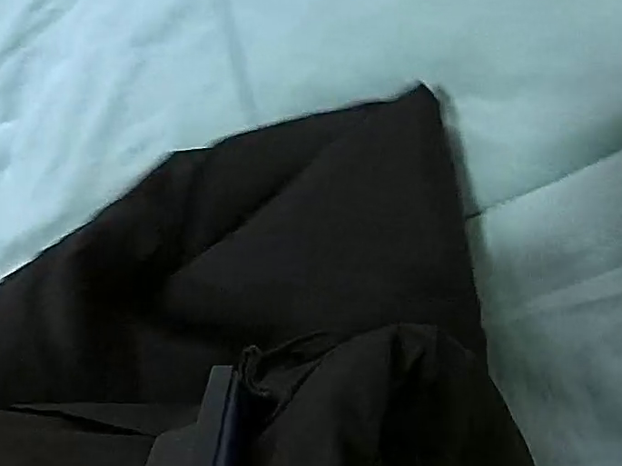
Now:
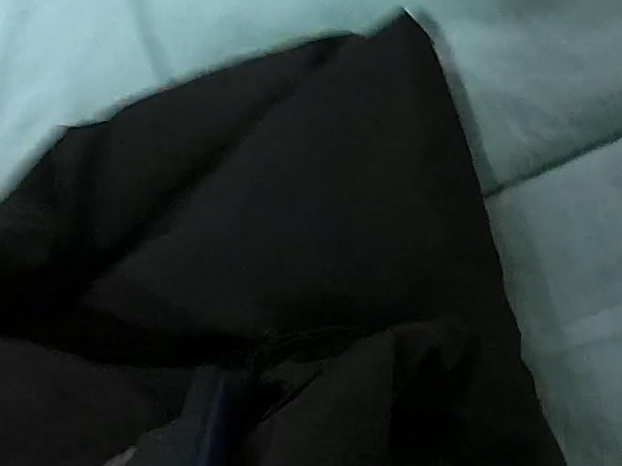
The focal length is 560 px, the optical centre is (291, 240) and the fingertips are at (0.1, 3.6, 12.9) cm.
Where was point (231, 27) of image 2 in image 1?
[307, 89]
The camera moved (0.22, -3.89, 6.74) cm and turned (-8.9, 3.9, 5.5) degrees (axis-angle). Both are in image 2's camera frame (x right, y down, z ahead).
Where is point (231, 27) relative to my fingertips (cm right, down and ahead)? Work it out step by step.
In image 1: (307, 89)
Lens distortion: too large to triangulate
Depth by eye ≈ 17.3 cm
Right of the camera ≈ -2.0 cm
Down from the camera ≈ -6.9 cm
Offset = (right, down, depth) - fingertips = (-2.0, -6.9, 17.3) - (0.1, 3.6, 12.9) = (-2.1, -10.5, 4.4) cm
Between the fingers? no
